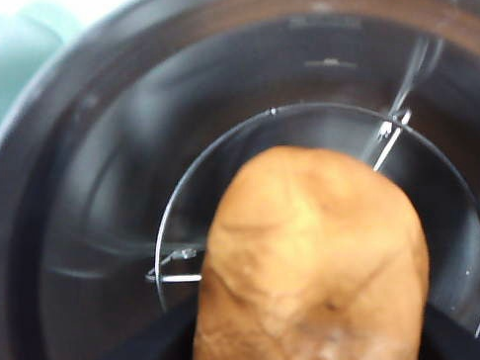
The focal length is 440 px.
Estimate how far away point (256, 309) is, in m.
0.083
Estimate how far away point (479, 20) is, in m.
0.116
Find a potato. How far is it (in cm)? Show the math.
Location: (315, 285)
Opposite edges: (201, 283), (423, 308)
Apparent size = √((423 - 201)² + (308 - 283)²) = 223 px
Real size ≈ 4.5 cm
Depth = focal length × real size / apparent size = 440 × 4.5 / 223 = 8.9 cm
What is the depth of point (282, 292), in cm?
8.3
